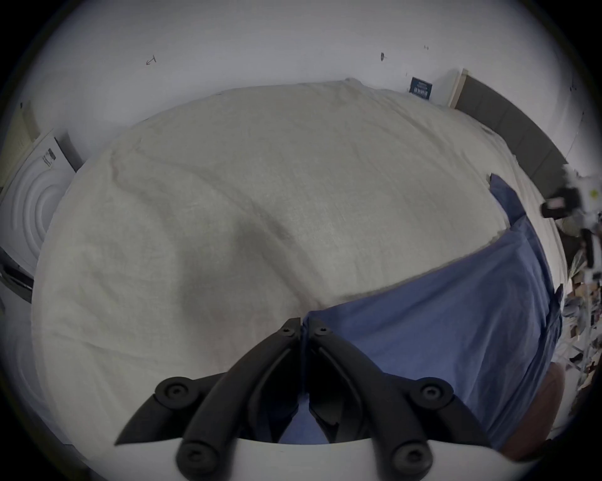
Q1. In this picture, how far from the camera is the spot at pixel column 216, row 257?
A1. 141mm.

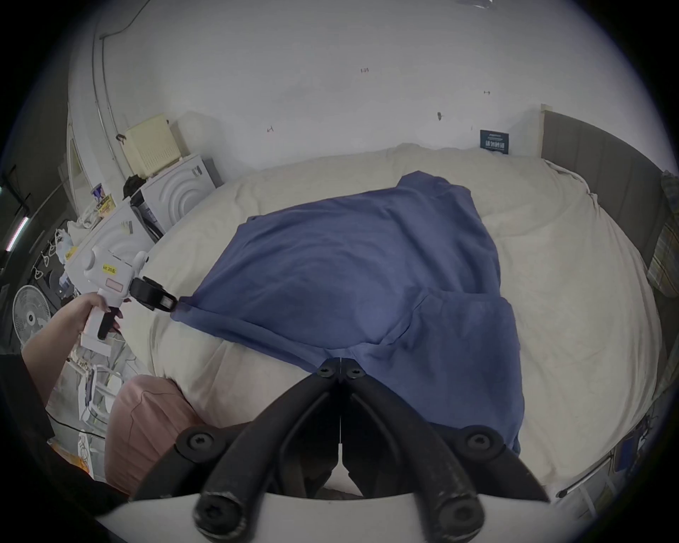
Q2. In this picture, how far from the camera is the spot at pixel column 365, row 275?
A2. 300mm.

